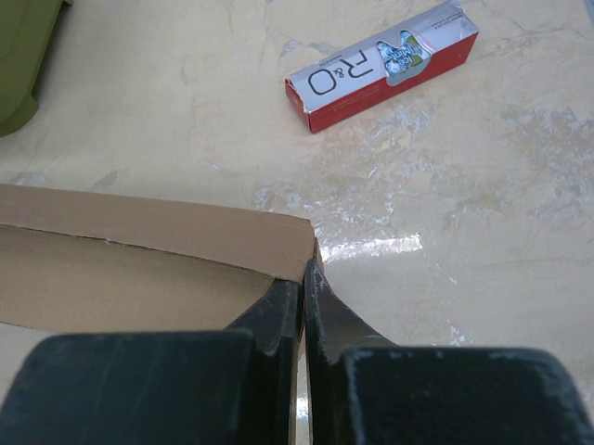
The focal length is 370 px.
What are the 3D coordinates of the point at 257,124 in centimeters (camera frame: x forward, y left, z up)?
(38.5, 4.9, 10.9)

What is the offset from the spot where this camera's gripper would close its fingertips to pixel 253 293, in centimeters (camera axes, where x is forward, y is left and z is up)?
(1.3, 2.1, -1.1)

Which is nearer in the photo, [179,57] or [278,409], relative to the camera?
[278,409]

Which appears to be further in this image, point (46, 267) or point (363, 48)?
point (363, 48)

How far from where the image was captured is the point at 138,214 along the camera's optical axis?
16.2 centimetres

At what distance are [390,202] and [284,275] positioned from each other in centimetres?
25.0

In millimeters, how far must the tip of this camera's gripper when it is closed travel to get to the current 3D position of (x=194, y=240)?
46

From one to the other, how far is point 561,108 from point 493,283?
197 millimetres

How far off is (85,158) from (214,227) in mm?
311

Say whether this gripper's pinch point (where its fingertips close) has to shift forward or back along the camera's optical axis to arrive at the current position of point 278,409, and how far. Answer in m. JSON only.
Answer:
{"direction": "back", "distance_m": 0.089}

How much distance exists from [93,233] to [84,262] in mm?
30

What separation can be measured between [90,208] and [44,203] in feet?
0.075

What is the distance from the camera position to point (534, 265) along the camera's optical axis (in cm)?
34.0

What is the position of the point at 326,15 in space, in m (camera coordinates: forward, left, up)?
(0.408, -0.025, 0.240)

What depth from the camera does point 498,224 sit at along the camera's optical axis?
0.350 m

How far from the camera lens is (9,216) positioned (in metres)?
0.160

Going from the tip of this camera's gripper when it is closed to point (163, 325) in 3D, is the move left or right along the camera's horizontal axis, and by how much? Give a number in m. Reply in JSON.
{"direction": "left", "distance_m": 0.062}

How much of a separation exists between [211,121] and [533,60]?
349mm

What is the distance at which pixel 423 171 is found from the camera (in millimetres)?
365

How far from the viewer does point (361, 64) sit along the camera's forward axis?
34.6 centimetres

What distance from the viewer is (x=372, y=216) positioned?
0.358 metres

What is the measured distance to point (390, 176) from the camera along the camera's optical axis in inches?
14.38

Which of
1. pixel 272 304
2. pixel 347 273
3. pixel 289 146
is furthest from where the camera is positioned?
pixel 289 146

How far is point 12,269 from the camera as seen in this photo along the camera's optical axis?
6.92 inches

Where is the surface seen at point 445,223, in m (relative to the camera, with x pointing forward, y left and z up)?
(0.353, -0.136, 0.004)

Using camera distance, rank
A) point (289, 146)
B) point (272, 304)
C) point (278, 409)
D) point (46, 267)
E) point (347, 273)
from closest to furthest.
1. point (278, 409)
2. point (272, 304)
3. point (46, 267)
4. point (347, 273)
5. point (289, 146)

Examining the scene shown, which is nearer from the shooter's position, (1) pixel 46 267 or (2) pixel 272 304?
(2) pixel 272 304
